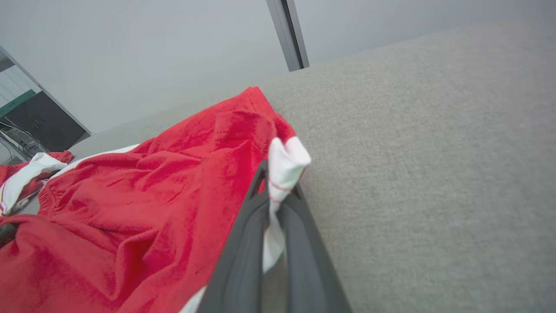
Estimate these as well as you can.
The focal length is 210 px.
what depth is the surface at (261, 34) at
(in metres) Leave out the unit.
0.580
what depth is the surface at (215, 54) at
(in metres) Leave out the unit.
0.632
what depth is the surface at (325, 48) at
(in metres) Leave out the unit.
0.573
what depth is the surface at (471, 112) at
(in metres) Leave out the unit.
0.161
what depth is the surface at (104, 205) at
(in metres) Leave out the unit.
0.192
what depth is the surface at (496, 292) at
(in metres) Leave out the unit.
0.089
